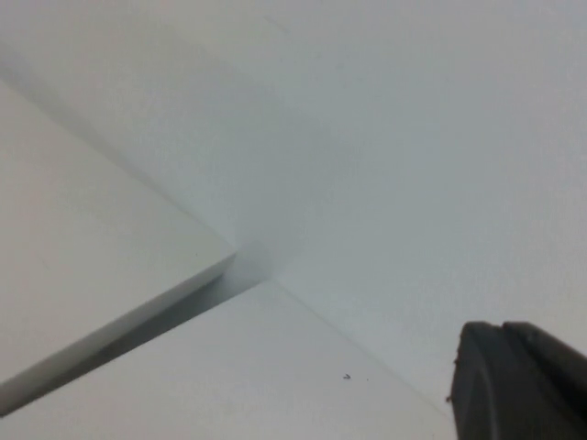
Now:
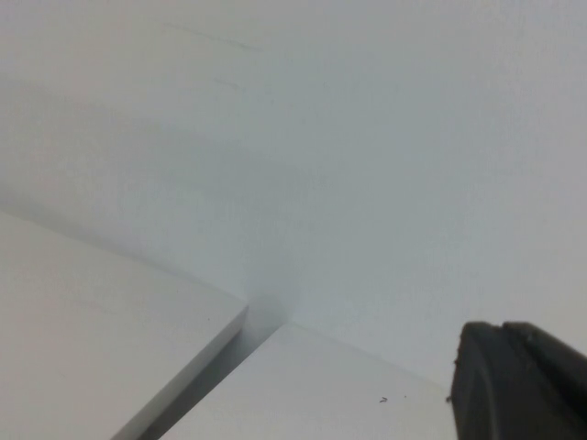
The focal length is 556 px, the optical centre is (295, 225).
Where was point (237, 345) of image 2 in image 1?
[215, 288]
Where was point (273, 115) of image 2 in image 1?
[319, 71]
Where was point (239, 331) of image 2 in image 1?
[221, 275]
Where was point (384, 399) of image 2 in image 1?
[347, 376]
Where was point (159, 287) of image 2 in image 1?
[153, 210]
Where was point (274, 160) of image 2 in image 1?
[306, 116]
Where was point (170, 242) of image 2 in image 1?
[176, 169]
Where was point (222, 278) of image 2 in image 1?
[218, 219]
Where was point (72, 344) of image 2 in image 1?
[57, 238]
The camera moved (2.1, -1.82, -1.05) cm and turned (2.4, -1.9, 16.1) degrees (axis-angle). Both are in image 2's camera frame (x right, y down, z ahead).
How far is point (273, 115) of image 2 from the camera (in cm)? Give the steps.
Match in image 1: (319, 71)
Lens distortion: small
With the camera's turn undone = (319, 71) rotated by (-2.4, 1.9, -16.1) degrees = (297, 92)
Shift in x = 297 - 273 = 24 px
Pixels from centre = 297 - 295 = 2 px
Depth = (focal length * move right - pixels from centre * move ahead) / shift = (556 * 2.1 - 2 * (-1.05)) / 24 = (1167.6 - (-2.1)) / 24 = 1169.7 / 24 = 48.7 cm
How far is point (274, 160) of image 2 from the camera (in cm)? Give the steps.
Match in image 1: (306, 116)
Lens distortion: small
With the camera's turn undone = (306, 116) rotated by (-2.4, 1.9, -16.1) degrees = (297, 138)
Shift in x = 297 - 274 = 23 px
Pixels from centre = 297 - 295 = 2 px
Depth = (focal length * move right - pixels from centre * move ahead) / shift = (556 * 2.1 - 2 * (-1.05)) / 23 = (1167.6 - (-2.1)) / 23 = 1169.7 / 23 = 50.9 cm
